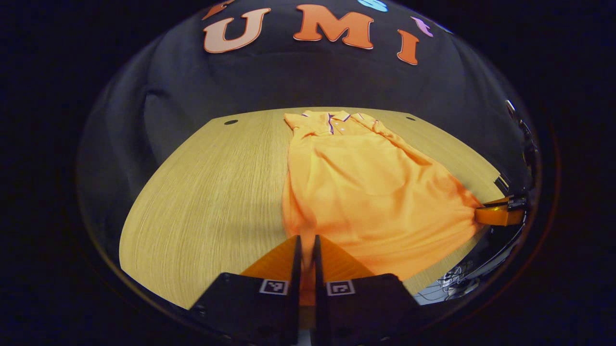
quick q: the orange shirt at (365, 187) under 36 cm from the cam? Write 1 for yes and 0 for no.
1
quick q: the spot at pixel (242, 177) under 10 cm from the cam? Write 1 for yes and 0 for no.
0
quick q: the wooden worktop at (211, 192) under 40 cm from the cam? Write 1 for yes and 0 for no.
1
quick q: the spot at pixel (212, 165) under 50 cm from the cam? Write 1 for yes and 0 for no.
1
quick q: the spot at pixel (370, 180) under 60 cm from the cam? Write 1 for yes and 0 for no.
1
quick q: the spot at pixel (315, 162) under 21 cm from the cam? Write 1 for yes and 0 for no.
0
